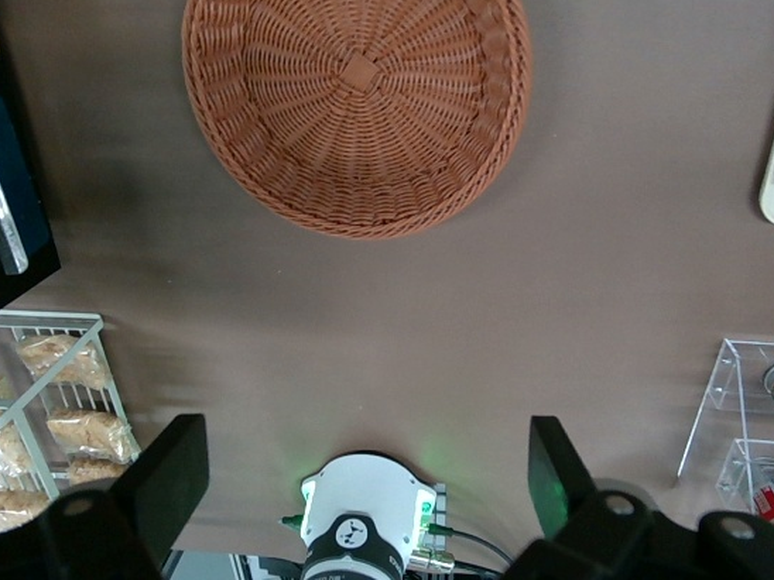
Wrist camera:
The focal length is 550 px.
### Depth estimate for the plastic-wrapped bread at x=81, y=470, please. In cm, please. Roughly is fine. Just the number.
73

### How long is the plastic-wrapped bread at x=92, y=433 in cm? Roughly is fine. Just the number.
11

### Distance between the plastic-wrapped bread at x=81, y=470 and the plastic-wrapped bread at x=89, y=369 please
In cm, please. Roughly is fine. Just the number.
17

